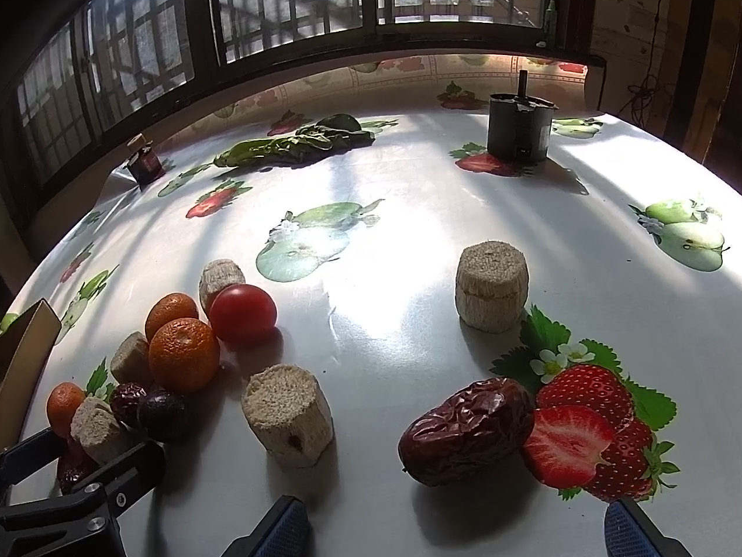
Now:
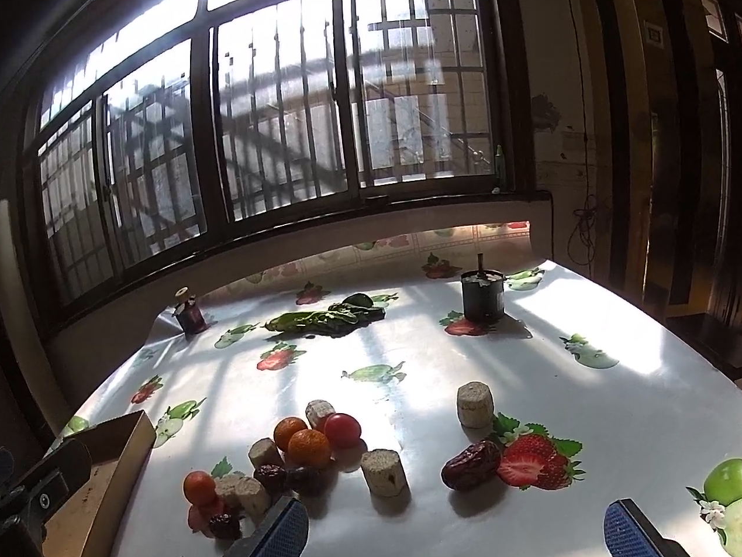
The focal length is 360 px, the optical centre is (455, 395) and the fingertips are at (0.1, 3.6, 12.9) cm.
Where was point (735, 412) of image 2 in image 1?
out of view
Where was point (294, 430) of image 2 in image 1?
[165, 321]
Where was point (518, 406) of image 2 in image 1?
[568, 302]
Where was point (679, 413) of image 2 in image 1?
out of view
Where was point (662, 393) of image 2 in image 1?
out of view
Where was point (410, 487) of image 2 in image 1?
[338, 454]
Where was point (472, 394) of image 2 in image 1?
[490, 265]
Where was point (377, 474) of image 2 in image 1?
[266, 432]
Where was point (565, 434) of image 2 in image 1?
[648, 378]
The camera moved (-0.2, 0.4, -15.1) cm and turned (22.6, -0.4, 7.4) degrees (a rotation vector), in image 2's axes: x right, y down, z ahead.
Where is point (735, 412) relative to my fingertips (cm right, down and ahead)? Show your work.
In image 1: out of view, so can't triangulate
Depth by eye ≈ 23.9 cm
Right of the camera ≈ 24.1 cm
Down from the camera ≈ 1.5 cm
From the fingertips = (right, down, depth) − fingertips = (24.1, 1.5, 23.9) − (0.1, 3.6, 12.9) = (24.0, -2.1, 11.0) cm
Between the fingers? no
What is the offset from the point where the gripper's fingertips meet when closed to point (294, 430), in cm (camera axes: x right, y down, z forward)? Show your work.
In image 1: (165, 321)
Lens distortion: too large to triangulate
Depth by eye ≈ 28.3 cm
Right of the camera ≈ -13.6 cm
Down from the camera ≈ 3.0 cm
From the fingertips = (right, down, depth) − fingertips = (-13.6, 3.0, 28.3) − (0.1, 3.6, 12.9) = (-13.7, -0.6, 15.4) cm
Between the fingers? no
